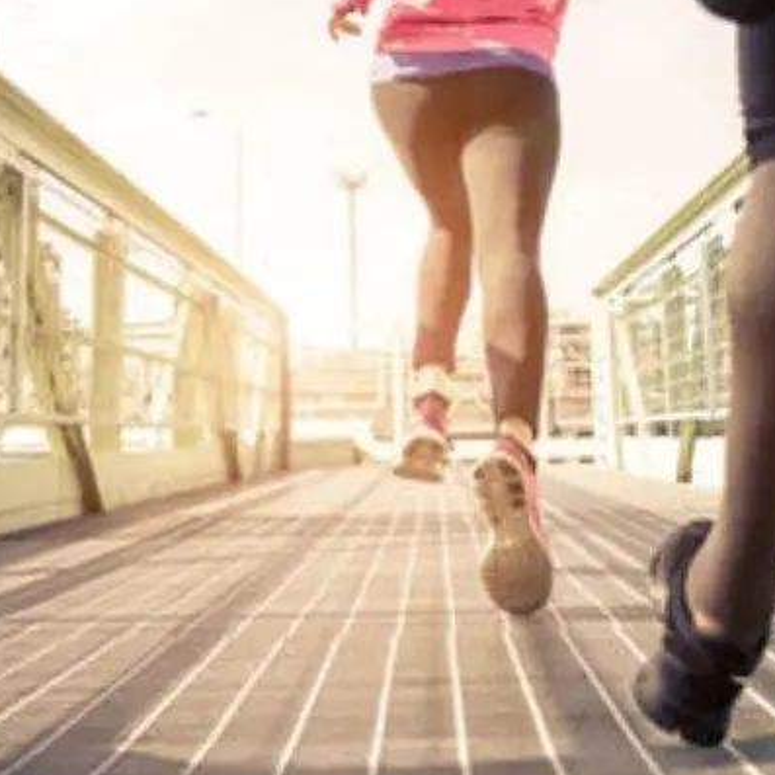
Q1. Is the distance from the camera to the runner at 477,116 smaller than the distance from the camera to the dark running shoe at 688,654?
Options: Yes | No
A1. No

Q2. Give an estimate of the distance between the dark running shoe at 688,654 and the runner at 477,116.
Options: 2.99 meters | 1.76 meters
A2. 1.76 meters

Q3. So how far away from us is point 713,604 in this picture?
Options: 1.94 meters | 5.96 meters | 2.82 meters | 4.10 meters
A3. 1.94 meters

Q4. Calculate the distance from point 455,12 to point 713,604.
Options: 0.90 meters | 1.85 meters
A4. 1.85 meters

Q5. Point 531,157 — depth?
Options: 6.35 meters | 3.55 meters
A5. 3.55 meters

